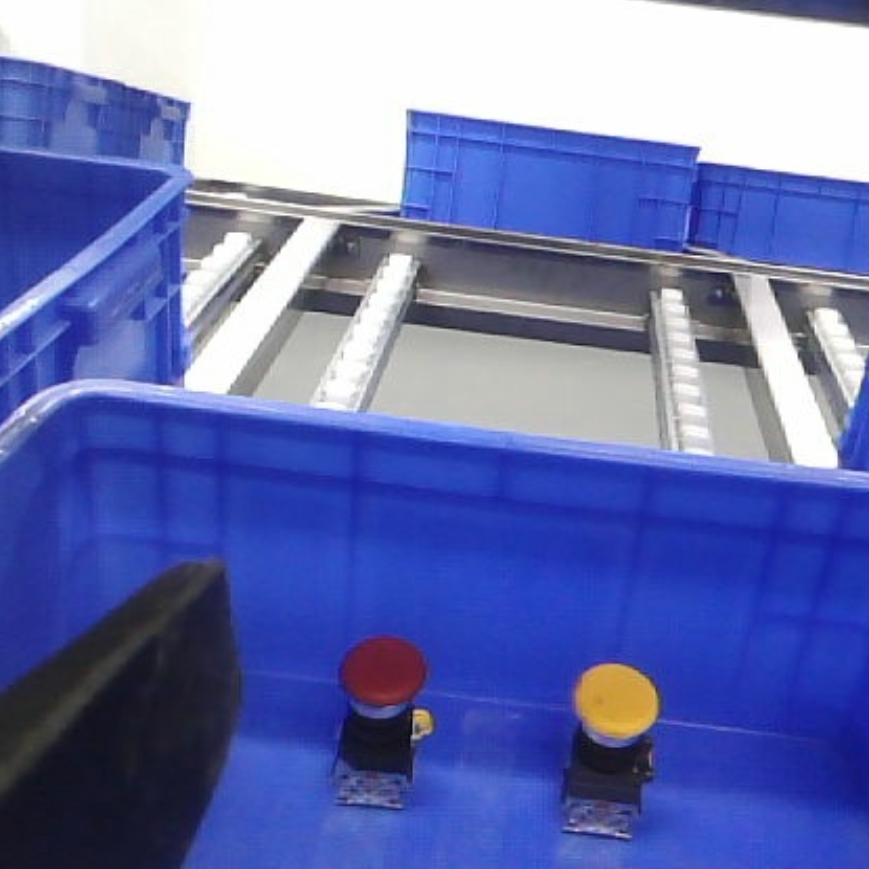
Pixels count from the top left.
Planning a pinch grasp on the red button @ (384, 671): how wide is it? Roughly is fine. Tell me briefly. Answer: Maybe 4 cm.
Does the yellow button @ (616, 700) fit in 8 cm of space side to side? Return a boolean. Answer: true
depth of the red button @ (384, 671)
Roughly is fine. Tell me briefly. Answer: Roughly 46 cm.
